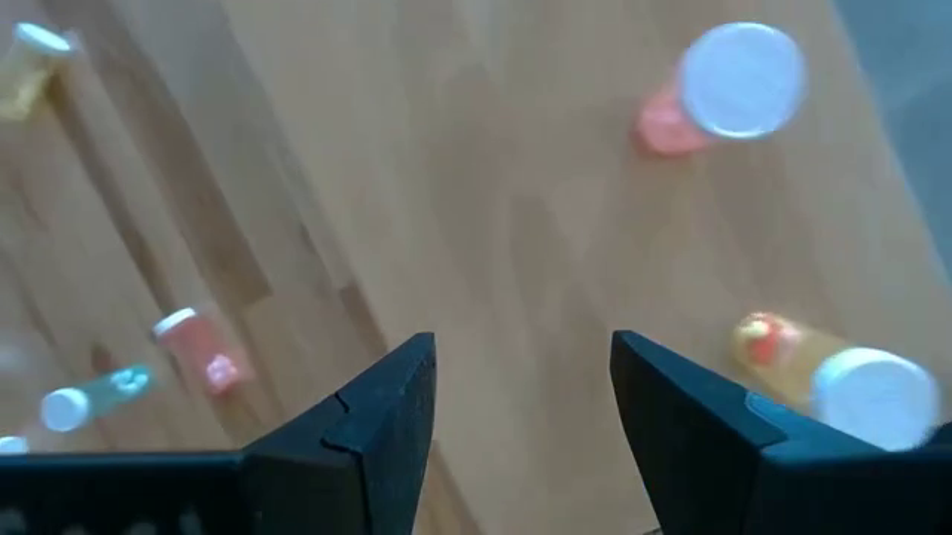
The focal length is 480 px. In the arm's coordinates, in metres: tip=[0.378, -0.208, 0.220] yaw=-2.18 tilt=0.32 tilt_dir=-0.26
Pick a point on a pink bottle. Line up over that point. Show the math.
Pink bottle: at (732, 97)
Going straight down, the gripper lands at: (536, 303)
Gap right in the image ≈ 0.047 m
Gap up in the image ≈ 0.058 m
Image right, in the arm's axes = (cos(yaw), sin(yaw)) = (cos(-2.18), sin(-2.18)) = (-0.572, -0.820)
Image up, in the arm's axes = (-sin(yaw), cos(yaw)) = (0.820, -0.572)
Move = gap right × image right + gap up × image up = 0.047 × (-0.572, -0.820) + 0.058 × (0.820, -0.572) = (0.021, -0.072) m
New position = tip + move = (0.378, -0.208) + (0.021, -0.072) = (0.399, -0.280) m
Length of the move = √(0.021² + (-0.072)²) = 0.075 m
Lined up to begin with (within 0.02 m)? 0.075 ≥ 0.02, so no
